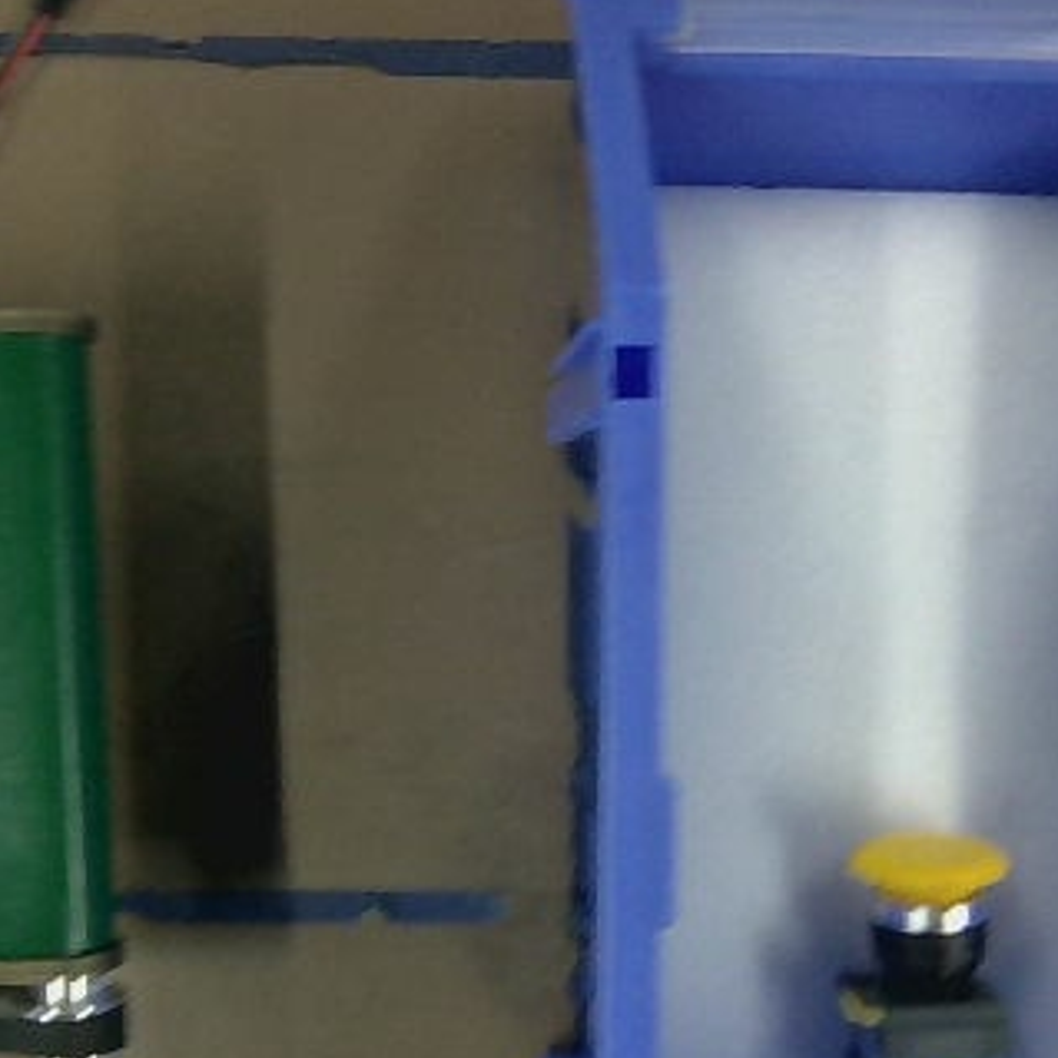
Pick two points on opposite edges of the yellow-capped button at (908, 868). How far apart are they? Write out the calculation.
True size ≈ 3.9 cm
Endpoints: (850, 868), (1009, 868)
Size in pixels = 1009 - 850 = 159 px
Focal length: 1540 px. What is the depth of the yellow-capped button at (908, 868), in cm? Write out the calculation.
Distance = focal length × true size / size in pixels = 1540 × 3.9 / 159 = 37.8 cm
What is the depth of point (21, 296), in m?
0.429
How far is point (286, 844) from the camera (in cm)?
44.5
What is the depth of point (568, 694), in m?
0.442
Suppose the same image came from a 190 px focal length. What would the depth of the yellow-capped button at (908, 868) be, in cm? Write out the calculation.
Distance = focal length × true size / size in pixels = 190 × 3.9 / 159 = 4.7 cm
